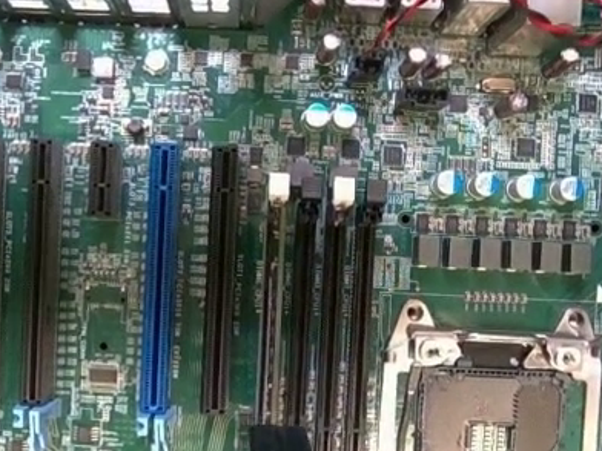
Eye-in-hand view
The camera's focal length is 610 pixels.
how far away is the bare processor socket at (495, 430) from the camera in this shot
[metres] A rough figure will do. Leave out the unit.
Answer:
0.21
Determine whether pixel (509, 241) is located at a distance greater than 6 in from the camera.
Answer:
yes
